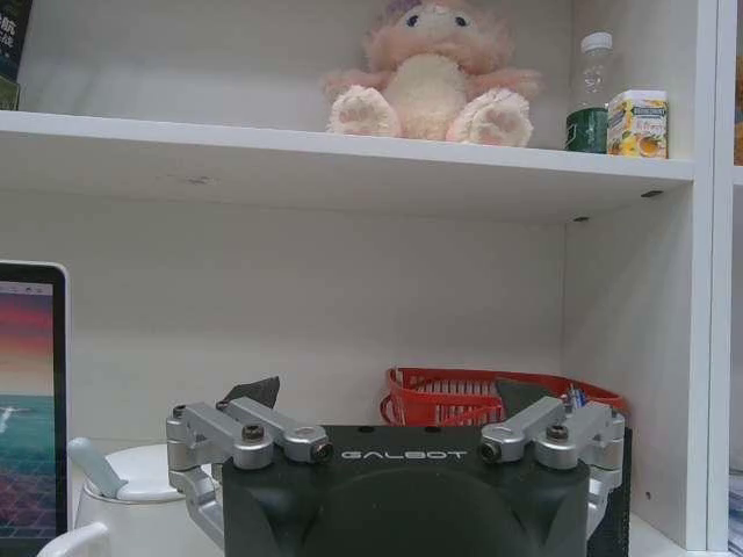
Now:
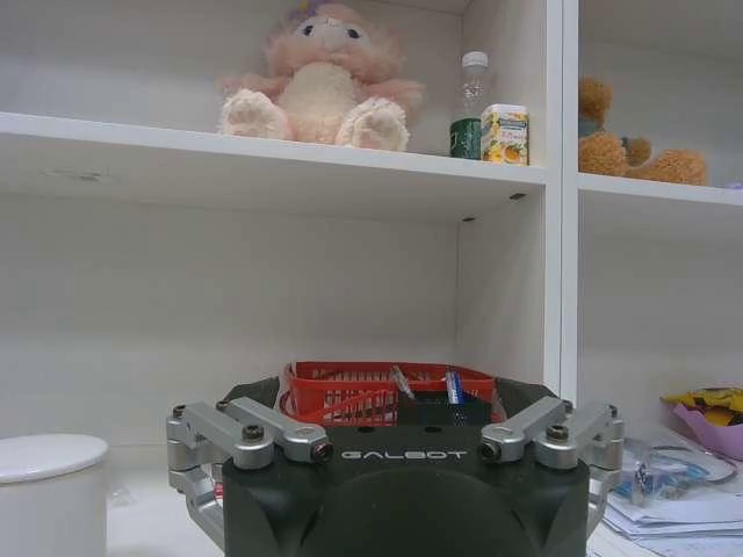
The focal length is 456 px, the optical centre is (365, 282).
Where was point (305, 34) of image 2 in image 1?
[410, 24]
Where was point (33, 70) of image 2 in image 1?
[144, 78]
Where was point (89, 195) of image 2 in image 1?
[194, 197]
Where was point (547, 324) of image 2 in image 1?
[693, 340]
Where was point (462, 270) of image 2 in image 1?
[572, 274]
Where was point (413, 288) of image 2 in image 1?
[517, 292]
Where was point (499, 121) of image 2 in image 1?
[634, 109]
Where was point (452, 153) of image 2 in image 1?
[570, 148]
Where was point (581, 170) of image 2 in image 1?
[736, 162]
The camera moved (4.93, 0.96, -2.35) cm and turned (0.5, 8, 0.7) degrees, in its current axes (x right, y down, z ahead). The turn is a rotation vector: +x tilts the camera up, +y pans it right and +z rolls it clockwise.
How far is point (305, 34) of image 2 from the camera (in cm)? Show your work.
Same point in image 1: (410, 24)
Lens distortion: small
Corrected for the turn = (410, 24) rotated by (-0.5, -8, -0.7) degrees = (343, 30)
Parallax in x = 343 - 305 = 38 px
Pixels from centre = 343 - 365 = -22 px
Depth = (focal length * move right - pixels from centre * move ahead) / parallax = (456 * 4.93 - (-22) * (-2.35)) / 38 = (2248.08 - 51.7) / 38 = 2196.38 / 38 = 57.8 cm
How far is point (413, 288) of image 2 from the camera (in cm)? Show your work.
Same point in image 1: (517, 292)
Lens distortion: small
Corrected for the turn = (517, 292) rotated by (-0.5, -8, -0.7) degrees = (449, 294)
Parallax in x = 449 - 413 = 36 px
Pixels from centre = 449 - 365 = 84 px
Depth = (focal length * move right - pixels from centre * move ahead) / parallax = (456 * 4.93 - 84 * (-2.35)) / 36 = (2248.08 - (-197.4)) / 36 = 2445.48 / 36 = 67.9 cm
